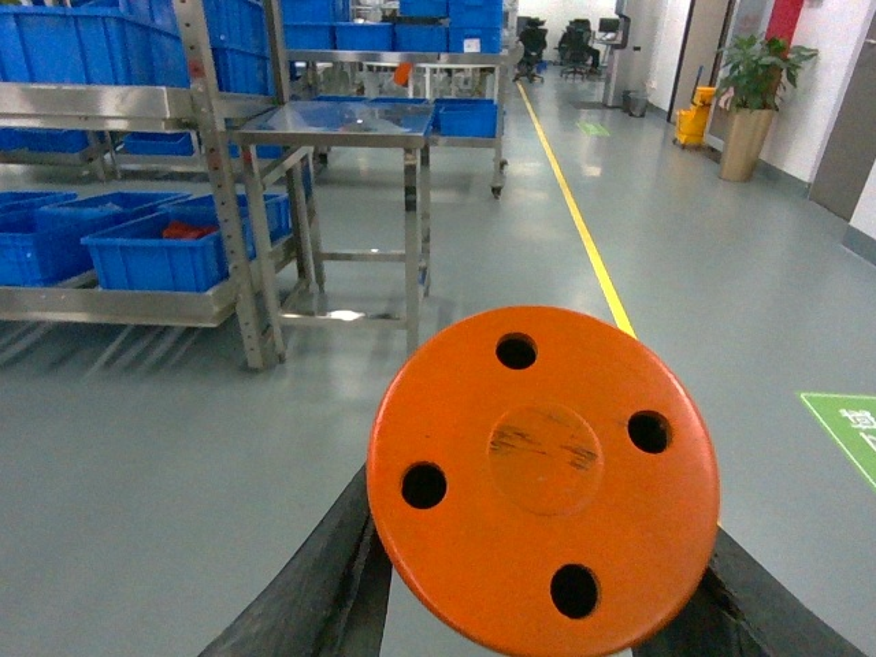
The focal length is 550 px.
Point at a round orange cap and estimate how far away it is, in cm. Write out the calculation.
Location: (542, 472)
Edges: (368, 481), (717, 481)
Span in pixels = 717 - 368 = 349 px
True span ≈ 4.4 cm
Distance from the camera = focal length · true span / span in pixels = 550 · 4.4 / 349 = 6.9 cm
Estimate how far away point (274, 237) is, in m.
2.33
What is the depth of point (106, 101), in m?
1.31
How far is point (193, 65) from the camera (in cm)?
138.6
